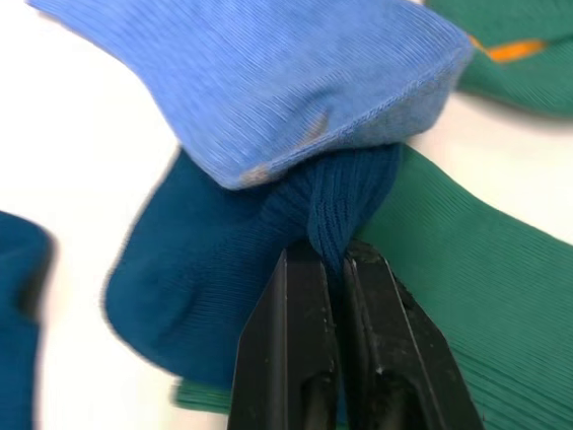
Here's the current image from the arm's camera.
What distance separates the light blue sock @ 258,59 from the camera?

142 millimeters.

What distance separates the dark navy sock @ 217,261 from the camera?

101 millimeters.

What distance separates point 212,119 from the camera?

137 millimeters.

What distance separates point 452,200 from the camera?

118 millimeters.

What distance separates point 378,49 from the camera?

122 millimeters.

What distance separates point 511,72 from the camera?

133 millimeters.

